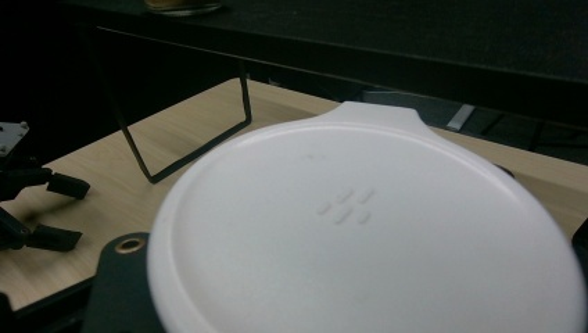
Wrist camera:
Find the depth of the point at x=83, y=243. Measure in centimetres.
32 cm
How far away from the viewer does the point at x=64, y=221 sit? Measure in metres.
0.35 m
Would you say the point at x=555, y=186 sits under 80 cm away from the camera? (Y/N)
Y
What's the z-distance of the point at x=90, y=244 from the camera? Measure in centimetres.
32 cm
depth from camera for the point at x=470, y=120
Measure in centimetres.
187 cm
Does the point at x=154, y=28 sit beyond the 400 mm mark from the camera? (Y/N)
N
